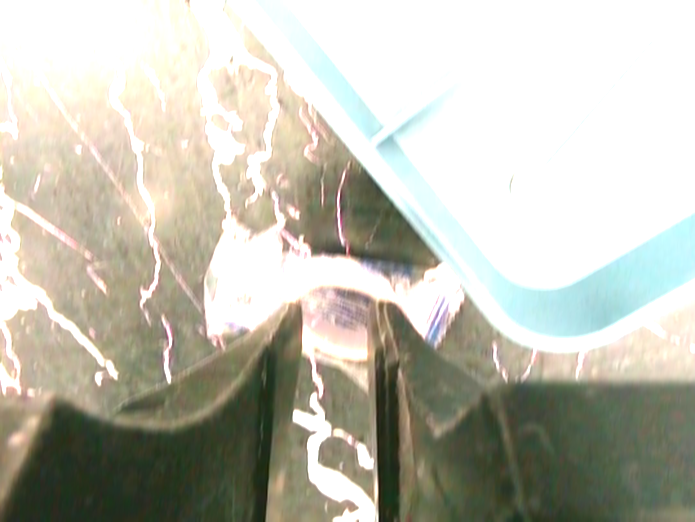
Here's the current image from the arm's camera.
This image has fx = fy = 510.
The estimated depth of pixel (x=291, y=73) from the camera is 11.7 cm.
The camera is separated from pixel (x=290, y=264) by 16.7 cm.
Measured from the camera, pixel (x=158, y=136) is 15.8 cm away.
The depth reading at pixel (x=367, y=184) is 15.3 cm.
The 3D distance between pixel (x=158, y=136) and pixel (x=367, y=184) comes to 6.7 cm.
